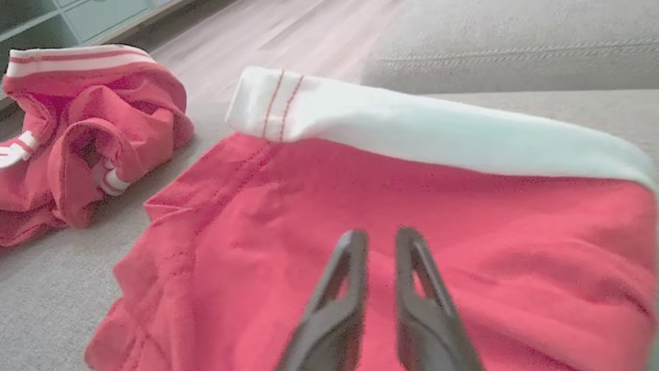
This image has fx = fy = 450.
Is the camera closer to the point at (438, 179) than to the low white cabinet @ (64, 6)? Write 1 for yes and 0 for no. 1
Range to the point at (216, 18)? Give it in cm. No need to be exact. Roughly 258 centimetres.
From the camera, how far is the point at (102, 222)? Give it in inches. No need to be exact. Roughly 12 inches.
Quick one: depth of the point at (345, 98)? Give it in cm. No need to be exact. Roughly 14 centimetres.
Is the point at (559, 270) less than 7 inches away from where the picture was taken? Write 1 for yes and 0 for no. 1
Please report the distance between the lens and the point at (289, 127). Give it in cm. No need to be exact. Roughly 14 centimetres.
